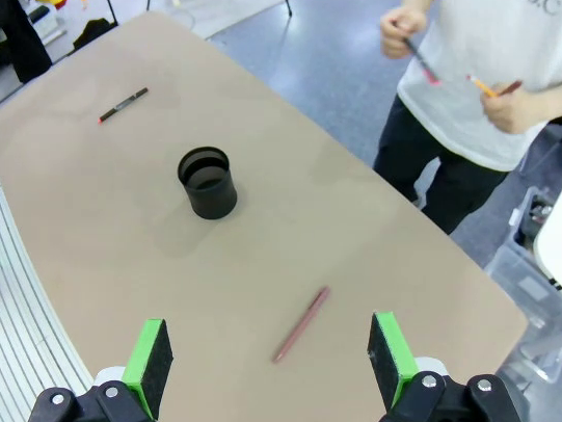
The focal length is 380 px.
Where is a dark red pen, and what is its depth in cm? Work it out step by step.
Position in the image: (303, 323)
Opposite edges: (274, 363), (327, 287)
Apparent span = sqrt((327 - 274)^2 + (363 - 287)^2) = 93 px
Physical span ≈ 14.0 cm
Distance from the camera = focal length * physical span / apparent span = 380 * 14.0 / 93 = 57.2 cm
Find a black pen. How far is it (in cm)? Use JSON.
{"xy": [124, 105], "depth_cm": 77.5}
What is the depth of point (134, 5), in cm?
256.7
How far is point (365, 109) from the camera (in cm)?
196.7
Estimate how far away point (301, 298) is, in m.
0.570
